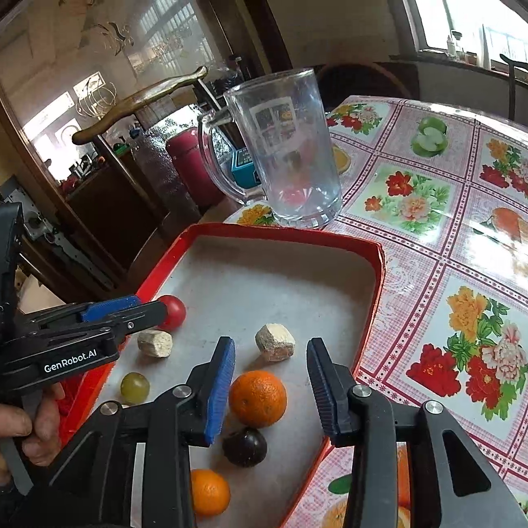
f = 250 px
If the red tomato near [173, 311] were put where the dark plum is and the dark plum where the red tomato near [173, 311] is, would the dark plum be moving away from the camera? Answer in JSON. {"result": "yes"}
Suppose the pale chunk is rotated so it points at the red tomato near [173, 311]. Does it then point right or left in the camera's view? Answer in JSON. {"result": "left"}
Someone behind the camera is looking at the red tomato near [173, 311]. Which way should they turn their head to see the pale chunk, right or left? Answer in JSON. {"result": "right"}
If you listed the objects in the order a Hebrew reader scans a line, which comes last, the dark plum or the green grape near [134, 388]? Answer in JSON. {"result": "the green grape"}
